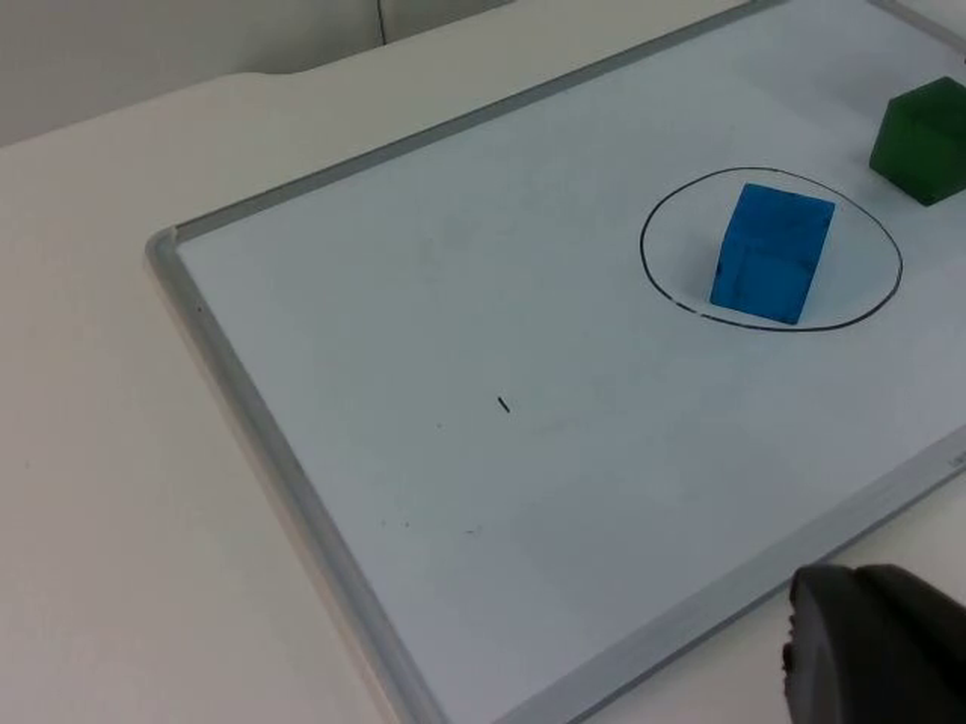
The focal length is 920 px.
Relative to the whiteboard at (x=551, y=471), the circle is on the right in the image.
the on-screen vertical direction for getting the green cube at (x=921, y=147) to the circle is down
The blue cube at (x=776, y=234) reaches the green cube at (x=921, y=147) after moving, by the camera's directions, 11cm to the right, 7cm up and 8cm forward.
